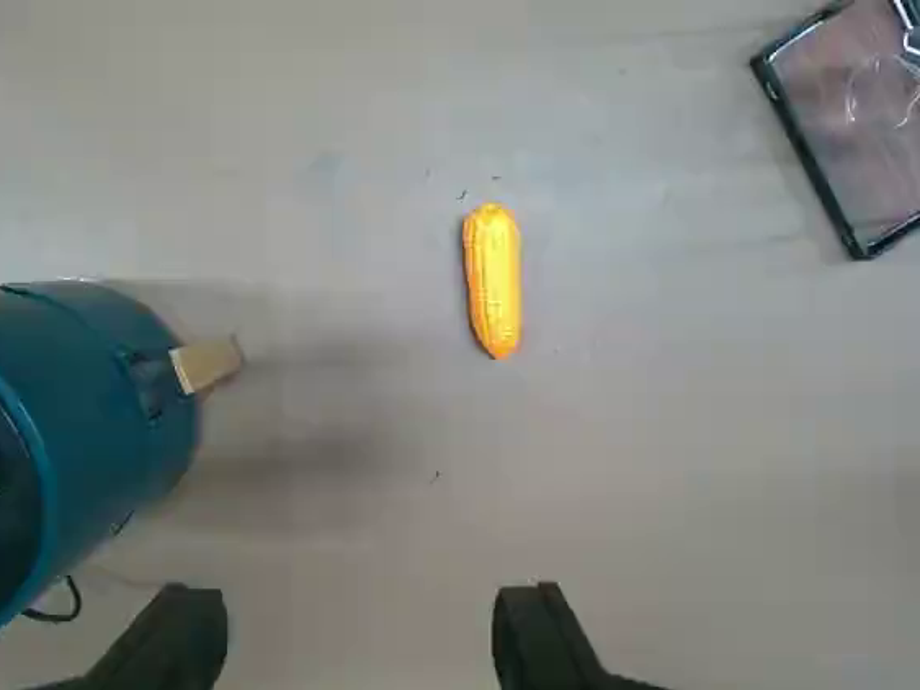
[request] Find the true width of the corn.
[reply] 1.7 inches or so.
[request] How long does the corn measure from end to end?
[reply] Probably 5.2 inches.
